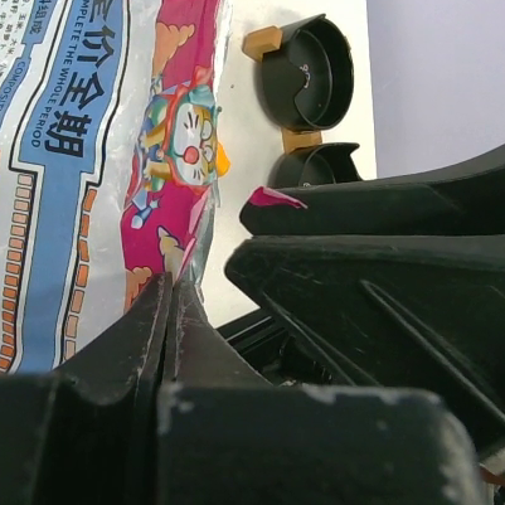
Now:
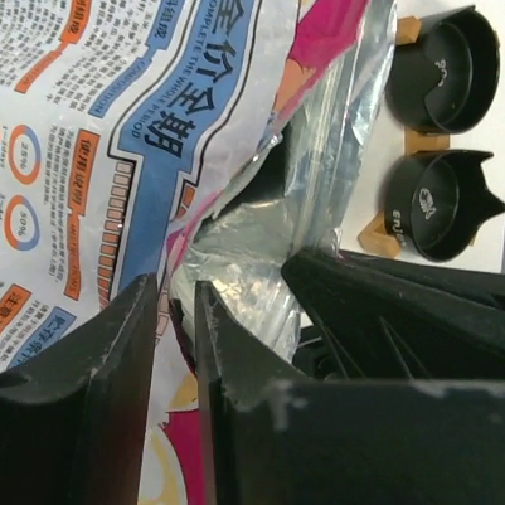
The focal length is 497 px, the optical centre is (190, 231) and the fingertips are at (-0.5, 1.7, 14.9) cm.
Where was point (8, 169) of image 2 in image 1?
out of view
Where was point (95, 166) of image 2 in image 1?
out of view
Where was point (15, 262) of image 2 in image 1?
out of view
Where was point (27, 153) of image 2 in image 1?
out of view
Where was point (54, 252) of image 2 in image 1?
out of view
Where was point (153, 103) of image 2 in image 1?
[44, 106]
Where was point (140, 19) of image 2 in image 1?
[14, 20]
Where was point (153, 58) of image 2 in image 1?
[31, 55]
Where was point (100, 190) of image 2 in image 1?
[3, 206]
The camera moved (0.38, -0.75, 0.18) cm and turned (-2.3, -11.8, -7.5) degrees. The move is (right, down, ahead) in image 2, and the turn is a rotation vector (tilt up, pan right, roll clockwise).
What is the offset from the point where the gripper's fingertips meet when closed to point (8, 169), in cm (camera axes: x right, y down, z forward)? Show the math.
In image 1: out of view, so can't triangulate
Estimated depth ≈ 21.1 cm
Right of the camera = (x − centre x) × depth ÷ focal length = (8 − 190) × 21.1 ÷ 497 = -7.7 cm
Down from the camera = (y − centre y) × depth ÷ focal length = (169 − 231) × 21.1 ÷ 497 = -2.6 cm
From the fingertips = (right, down, depth) − fingertips = (-7.7, -2.6, 21.1) − (-0.5, 1.7, 14.9) = (-7.2, -4.3, 6.2) cm
Between the fingers? no
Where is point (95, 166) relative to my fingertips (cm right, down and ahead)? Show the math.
In image 1: out of view, so can't triangulate
Estimated depth ≈ 17.6 cm
Right of the camera = (x − centre x) × depth ÷ focal length = (95 − 190) × 17.6 ÷ 497 = -3.4 cm
Down from the camera = (y − centre y) × depth ÷ focal length = (166 − 231) × 17.6 ÷ 497 = -2.3 cm
From the fingertips = (right, down, depth) − fingertips = (-3.4, -2.3, 17.6) − (-0.5, 1.7, 14.9) = (-2.9, -4.0, 2.7) cm
Between the fingers? no
